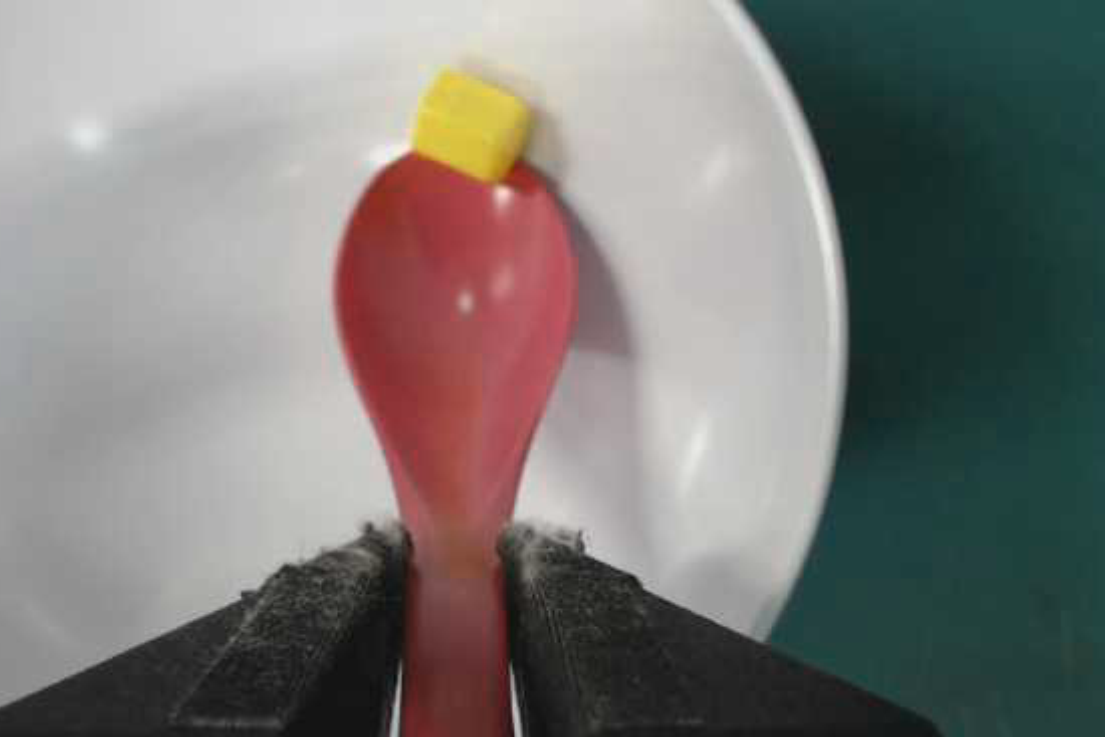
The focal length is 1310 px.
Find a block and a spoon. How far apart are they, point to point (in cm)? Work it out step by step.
Block: pixel (473, 121), depth ≈ 20.0 cm
Spoon: pixel (457, 342), depth ≈ 17.6 cm
Gap in the image plane ≈ 3.7 cm
Depth gap = 20.0 - 17.6 = 2.4 cm
Distance = sqrt(gap in the image plane^2 + depth gap^2) = sqrt(3.7^2 + 2.4^2) = 4.4 cm
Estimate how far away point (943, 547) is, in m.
0.228
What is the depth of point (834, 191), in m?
0.233
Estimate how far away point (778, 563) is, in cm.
17.0
